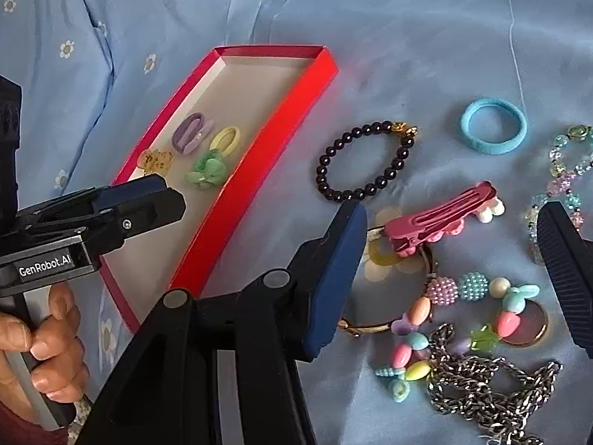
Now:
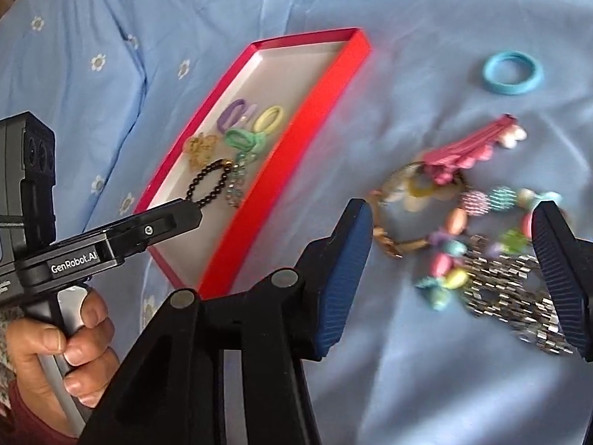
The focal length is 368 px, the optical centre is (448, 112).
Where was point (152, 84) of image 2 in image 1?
[118, 76]
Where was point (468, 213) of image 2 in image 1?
[433, 302]
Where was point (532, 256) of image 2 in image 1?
[503, 355]
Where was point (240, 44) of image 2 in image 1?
[205, 44]
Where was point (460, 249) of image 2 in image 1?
[424, 343]
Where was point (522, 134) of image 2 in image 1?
[501, 209]
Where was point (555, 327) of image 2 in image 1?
[522, 433]
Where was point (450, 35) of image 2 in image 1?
[425, 66]
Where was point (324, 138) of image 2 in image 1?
[281, 175]
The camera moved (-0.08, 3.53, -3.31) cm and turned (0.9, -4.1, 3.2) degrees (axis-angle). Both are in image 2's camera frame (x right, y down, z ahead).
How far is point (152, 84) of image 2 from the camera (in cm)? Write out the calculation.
Same point in image 1: (118, 76)
Lens distortion: too large to triangulate
Depth ~ 68.1 cm
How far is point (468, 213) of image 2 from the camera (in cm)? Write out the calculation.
Same point in image 1: (433, 302)
Lens distortion: too large to triangulate
Depth ~ 17.7 cm
